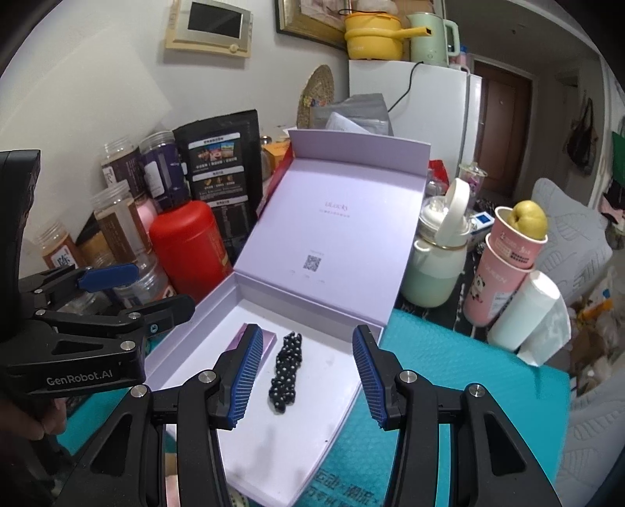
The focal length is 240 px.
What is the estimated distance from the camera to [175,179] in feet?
0.978

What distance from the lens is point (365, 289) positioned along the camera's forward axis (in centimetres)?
27.4

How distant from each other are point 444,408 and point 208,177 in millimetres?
398

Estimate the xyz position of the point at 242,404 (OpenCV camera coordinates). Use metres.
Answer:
(-0.024, 0.052, 0.077)

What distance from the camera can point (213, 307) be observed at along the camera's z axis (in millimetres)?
315

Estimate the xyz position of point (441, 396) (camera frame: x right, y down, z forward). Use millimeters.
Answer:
(50, 48, 69)

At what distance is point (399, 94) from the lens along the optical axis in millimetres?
663

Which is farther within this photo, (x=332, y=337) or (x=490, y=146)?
(x=490, y=146)

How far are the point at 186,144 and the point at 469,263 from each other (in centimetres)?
57.7

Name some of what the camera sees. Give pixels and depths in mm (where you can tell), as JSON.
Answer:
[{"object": "white roll", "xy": [524, 312]}, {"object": "pale green bottle", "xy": [437, 261], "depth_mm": 283}, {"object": "box wall", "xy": [187, 335], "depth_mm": 282}, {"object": "case", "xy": [268, 339]}, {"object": "clip", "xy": [287, 372], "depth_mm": 250}]

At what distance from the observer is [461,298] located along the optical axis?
35.7cm

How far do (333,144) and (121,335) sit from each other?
1.182 feet

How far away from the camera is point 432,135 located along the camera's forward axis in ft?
2.284

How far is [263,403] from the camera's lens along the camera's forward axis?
0.795ft

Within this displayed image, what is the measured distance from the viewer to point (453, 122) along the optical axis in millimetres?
623

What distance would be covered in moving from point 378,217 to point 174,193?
0.289 meters

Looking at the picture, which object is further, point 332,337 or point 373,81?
point 373,81

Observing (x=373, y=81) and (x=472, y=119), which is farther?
(x=373, y=81)
